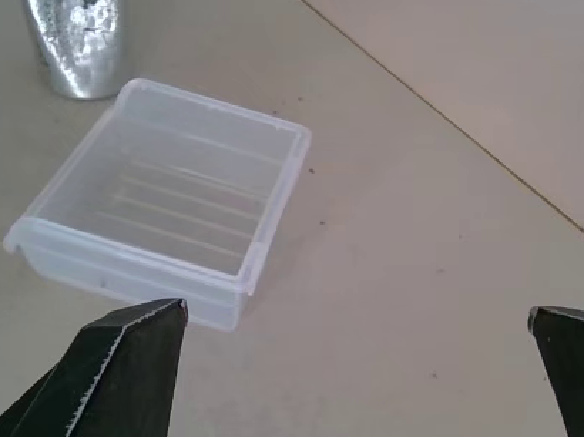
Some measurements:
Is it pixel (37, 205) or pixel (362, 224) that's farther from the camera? pixel (362, 224)
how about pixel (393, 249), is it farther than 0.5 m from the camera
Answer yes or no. no
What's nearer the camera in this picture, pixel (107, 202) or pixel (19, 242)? pixel (19, 242)
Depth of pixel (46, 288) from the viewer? 0.253 m
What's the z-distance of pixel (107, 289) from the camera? 0.250 m
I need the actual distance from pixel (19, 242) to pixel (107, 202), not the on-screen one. 0.056 m
